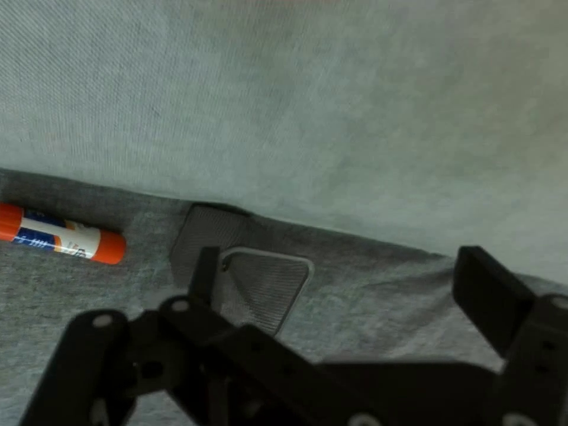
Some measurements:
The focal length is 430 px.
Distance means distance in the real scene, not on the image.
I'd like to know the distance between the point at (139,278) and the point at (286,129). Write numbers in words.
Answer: Twenty-nine centimetres.
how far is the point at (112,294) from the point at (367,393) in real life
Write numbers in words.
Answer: Thirty-nine centimetres.
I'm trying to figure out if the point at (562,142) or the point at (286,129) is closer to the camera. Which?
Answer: The point at (286,129).
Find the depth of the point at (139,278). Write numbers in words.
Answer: Forty-two centimetres.
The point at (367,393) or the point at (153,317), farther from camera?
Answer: The point at (153,317).
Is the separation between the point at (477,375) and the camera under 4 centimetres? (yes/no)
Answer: No.
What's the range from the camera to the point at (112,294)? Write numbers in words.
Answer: Forty-two centimetres.
